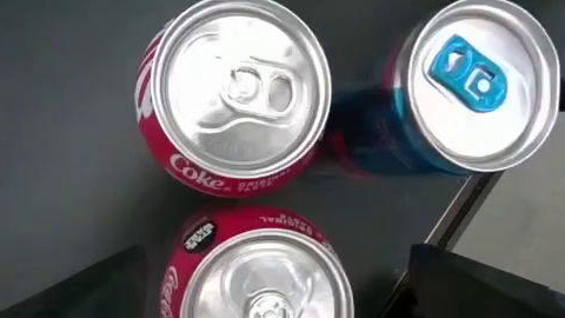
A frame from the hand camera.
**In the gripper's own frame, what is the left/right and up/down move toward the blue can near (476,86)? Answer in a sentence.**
Jog 6.0 centimeters right and 4.8 centimeters up.

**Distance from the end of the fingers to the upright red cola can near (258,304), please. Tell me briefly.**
Roughly 1.8 centimeters.

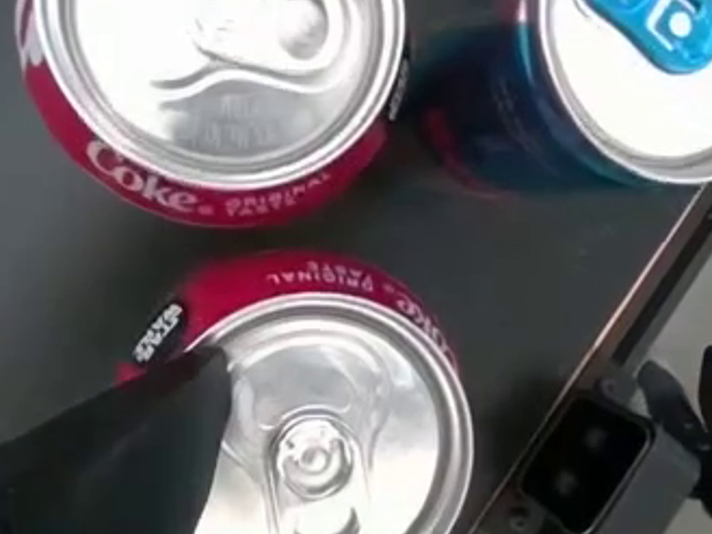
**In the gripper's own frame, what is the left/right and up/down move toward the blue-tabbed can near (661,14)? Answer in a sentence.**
Jog 3.2 centimeters right and 5.4 centimeters up.

